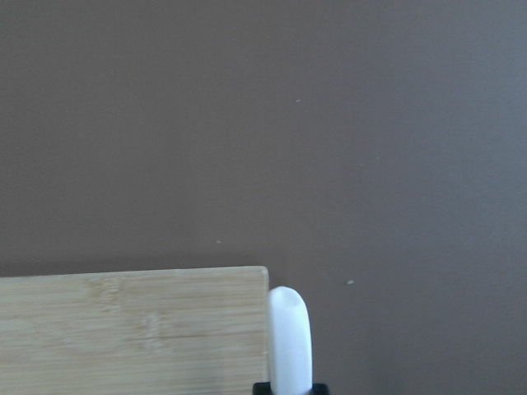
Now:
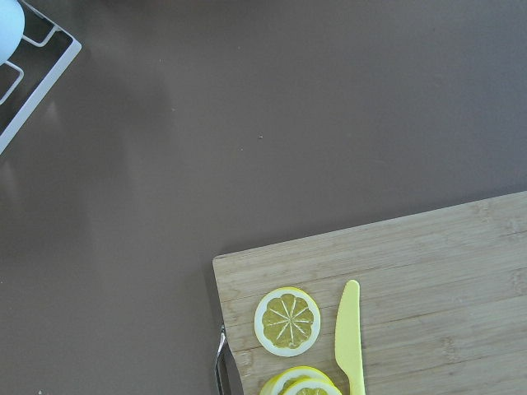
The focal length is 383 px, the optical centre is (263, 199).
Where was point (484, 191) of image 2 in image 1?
[141, 257]
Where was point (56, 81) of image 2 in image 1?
out of view
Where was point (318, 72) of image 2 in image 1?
out of view
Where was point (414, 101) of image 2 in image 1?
[65, 92]
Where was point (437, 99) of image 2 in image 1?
[103, 95]
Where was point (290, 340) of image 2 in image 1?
out of view
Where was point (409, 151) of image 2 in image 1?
[37, 171]
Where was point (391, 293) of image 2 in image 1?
out of view
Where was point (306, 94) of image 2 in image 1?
out of view
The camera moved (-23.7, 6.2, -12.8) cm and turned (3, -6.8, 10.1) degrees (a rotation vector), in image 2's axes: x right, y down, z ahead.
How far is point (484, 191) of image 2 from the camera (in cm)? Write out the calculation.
Same point in image 1: (141, 257)
Lens distortion: small
Without the rotation = (141, 257) rotated by (-3, 6.8, -10.1) degrees = (202, 292)
Disparity in x = 202 - 484 = -282 px
Pixels from centre = 202 - 263 = -61 px
Depth = (focal length * move right - pixels from centre * move ahead) / disparity = (383 * (-23.7) - (-61) * (-12.8)) / (-282) = (-9077.1 - 780.8) / (-282) = -9857.9 / (-282) = 35.0 cm
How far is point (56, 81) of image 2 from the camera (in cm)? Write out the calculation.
Same point in image 1: out of view, so can't triangulate
Depth: about 38.1 cm
